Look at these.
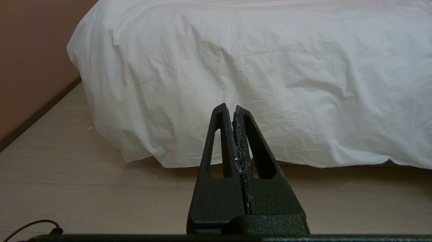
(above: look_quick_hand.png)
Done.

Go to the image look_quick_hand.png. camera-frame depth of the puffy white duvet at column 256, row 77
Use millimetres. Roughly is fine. 593
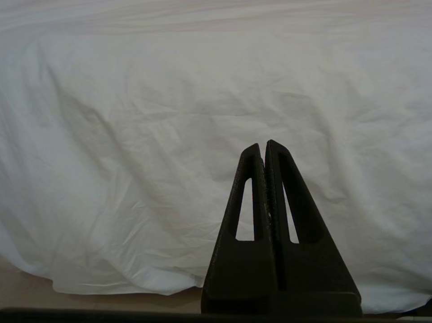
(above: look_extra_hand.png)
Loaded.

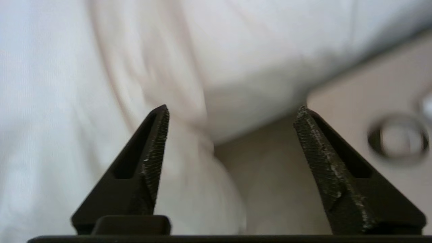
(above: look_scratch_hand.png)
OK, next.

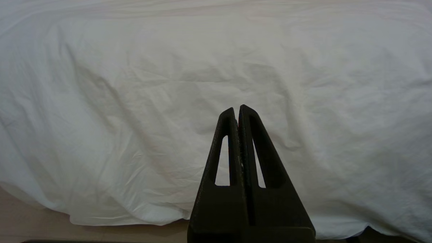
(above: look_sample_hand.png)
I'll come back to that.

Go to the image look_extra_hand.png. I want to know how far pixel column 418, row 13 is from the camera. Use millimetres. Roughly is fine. 492
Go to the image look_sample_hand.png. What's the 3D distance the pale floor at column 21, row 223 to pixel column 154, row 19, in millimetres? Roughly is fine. 837
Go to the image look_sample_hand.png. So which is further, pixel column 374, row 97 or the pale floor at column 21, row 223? pale floor at column 21, row 223
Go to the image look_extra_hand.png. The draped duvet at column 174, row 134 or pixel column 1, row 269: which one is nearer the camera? draped duvet at column 174, row 134
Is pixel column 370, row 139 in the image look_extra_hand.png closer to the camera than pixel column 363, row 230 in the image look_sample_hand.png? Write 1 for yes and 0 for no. 1
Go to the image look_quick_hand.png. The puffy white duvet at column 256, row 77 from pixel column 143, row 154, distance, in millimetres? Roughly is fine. 491
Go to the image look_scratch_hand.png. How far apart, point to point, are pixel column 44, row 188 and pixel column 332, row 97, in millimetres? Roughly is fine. 353
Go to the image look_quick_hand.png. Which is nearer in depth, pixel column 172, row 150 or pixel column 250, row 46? pixel column 250, row 46
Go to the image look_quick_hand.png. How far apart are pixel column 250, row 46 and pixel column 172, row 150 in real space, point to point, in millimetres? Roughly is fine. 397
